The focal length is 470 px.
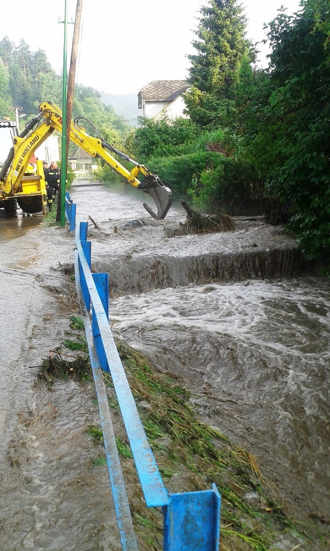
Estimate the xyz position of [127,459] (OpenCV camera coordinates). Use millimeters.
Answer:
(-240, 1163, 2965)

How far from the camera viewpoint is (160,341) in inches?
262

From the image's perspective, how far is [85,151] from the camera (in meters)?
14.4

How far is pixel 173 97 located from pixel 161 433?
47.7 meters

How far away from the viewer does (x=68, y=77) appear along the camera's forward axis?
1391 cm

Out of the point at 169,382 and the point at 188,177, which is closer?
the point at 169,382

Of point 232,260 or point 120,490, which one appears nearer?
point 120,490

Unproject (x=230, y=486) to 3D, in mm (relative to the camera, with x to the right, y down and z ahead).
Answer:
(445, 1437, 3205)

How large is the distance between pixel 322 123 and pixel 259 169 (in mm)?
2542

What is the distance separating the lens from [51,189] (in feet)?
67.5

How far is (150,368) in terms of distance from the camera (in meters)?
5.37

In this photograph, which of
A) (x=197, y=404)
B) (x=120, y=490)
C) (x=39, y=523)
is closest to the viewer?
(x=120, y=490)

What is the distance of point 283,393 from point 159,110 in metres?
46.3

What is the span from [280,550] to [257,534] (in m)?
0.16

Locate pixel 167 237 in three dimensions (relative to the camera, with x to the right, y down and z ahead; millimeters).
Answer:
(75, -1046, 12805)

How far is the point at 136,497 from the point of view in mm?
2555

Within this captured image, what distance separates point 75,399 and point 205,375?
2.59m

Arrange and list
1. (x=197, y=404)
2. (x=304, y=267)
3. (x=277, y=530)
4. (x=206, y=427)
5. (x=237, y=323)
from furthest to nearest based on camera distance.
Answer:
(x=304, y=267) > (x=237, y=323) > (x=197, y=404) > (x=206, y=427) > (x=277, y=530)

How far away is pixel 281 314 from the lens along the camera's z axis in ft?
27.0

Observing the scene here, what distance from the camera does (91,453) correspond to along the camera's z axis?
2.97 meters

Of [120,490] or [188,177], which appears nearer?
[120,490]

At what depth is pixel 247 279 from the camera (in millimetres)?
10453

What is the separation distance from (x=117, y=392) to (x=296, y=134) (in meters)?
7.38
